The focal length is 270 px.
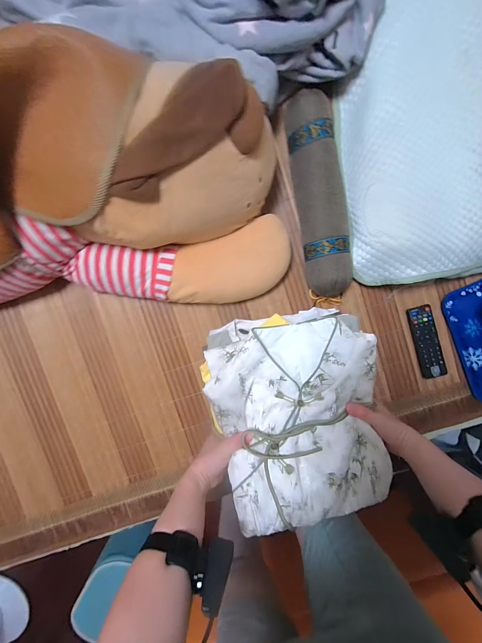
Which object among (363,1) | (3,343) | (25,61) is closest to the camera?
(25,61)

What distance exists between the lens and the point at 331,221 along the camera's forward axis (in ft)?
1.669

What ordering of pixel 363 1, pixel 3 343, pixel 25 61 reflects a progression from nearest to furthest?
1. pixel 25 61
2. pixel 363 1
3. pixel 3 343

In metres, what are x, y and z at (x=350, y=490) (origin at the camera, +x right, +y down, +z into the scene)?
(0.172, 0.265, 0.422)

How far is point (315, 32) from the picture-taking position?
1.421 ft

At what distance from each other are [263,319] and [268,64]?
43.0 cm

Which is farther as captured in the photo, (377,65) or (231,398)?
(377,65)

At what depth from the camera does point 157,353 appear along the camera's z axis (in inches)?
22.45

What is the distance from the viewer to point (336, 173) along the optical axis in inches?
19.20

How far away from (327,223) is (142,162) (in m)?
0.332

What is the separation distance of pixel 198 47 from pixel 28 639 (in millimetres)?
2294

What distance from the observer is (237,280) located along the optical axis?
518mm

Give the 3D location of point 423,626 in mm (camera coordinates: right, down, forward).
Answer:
(261, 438, 386)

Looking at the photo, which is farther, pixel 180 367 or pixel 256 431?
pixel 180 367

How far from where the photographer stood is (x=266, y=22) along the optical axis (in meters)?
0.412

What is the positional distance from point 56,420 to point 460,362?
34.59 inches

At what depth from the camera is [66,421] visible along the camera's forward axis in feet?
1.887

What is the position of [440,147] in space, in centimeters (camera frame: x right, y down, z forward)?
(34.1, -29.7, 46.0)

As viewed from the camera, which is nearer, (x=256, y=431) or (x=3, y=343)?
(x=256, y=431)

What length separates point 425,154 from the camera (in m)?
0.457

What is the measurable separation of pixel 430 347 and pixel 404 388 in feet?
0.342

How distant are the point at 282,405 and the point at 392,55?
23.81 inches

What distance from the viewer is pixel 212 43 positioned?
41.1 cm
